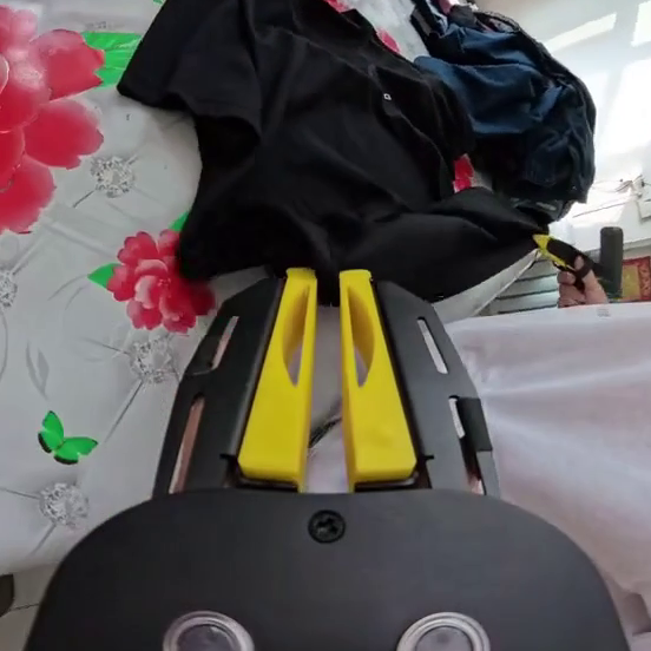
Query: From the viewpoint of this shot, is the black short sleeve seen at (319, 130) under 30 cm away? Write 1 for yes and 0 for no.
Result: 0
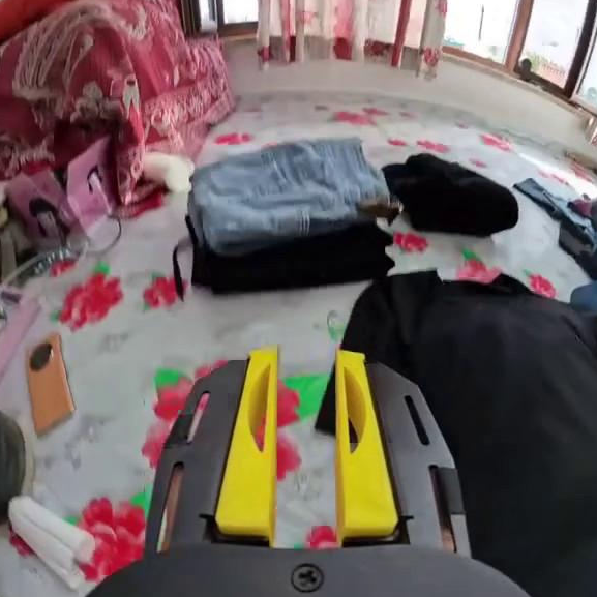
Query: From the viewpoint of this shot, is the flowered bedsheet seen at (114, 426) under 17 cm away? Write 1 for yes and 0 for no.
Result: 0
